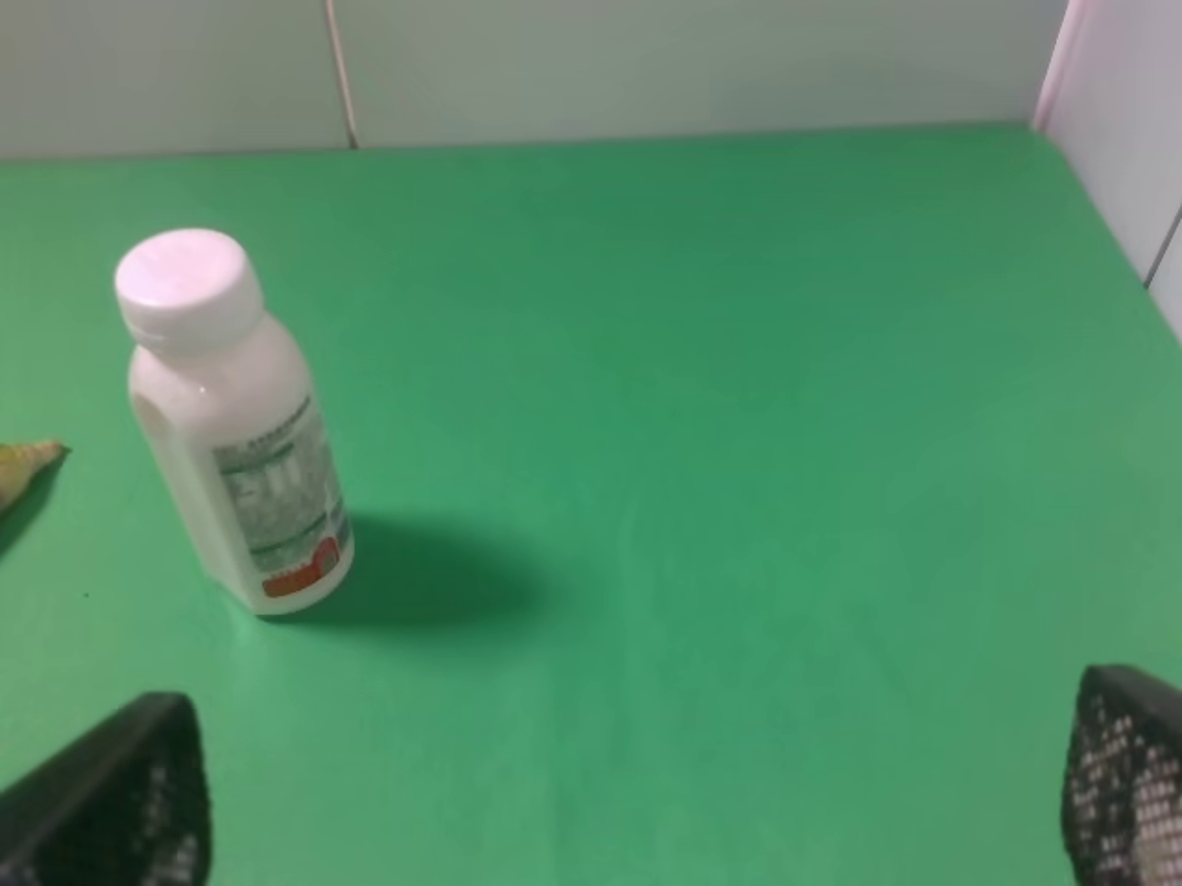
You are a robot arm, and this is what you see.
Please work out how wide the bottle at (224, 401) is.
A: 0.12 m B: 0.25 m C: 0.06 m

C

